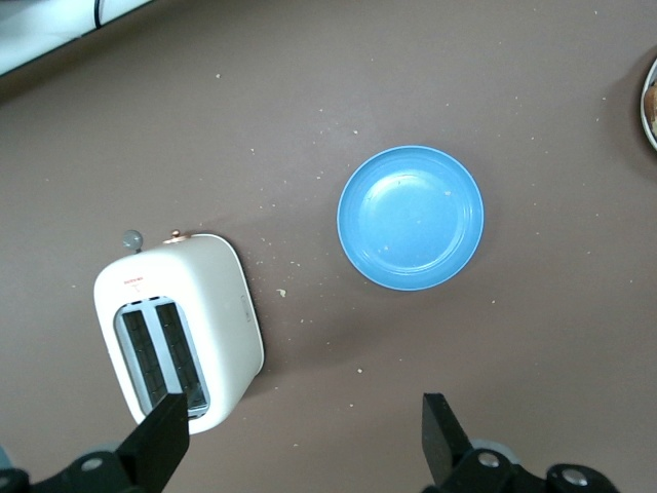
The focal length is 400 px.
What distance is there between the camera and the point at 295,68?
1.799 feet

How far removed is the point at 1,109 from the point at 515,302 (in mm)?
807

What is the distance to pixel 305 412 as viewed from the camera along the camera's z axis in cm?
62.3

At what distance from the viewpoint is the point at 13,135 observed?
1.934 feet

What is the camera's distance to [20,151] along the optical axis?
0.592 meters

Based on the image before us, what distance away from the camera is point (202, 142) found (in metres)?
0.572

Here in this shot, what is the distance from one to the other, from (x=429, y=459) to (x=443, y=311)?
46.7 centimetres

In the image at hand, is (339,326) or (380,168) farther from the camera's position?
(339,326)

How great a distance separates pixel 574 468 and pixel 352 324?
1.652 feet

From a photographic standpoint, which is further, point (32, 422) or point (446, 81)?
point (32, 422)

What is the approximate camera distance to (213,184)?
0.581 metres

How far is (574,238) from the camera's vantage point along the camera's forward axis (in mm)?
555

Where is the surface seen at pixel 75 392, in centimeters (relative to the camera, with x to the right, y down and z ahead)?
(-42.1, 23.3, 64.7)

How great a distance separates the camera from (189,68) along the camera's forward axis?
558 mm

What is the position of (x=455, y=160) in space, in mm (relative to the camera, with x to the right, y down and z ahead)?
(164, -120, 527)

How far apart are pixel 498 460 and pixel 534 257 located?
524mm

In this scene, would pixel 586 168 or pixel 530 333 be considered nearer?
pixel 586 168
